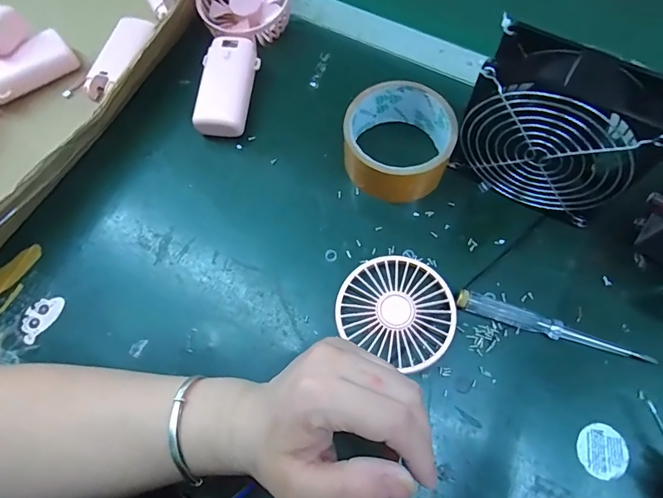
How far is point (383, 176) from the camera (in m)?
0.329
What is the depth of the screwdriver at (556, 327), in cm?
31.0
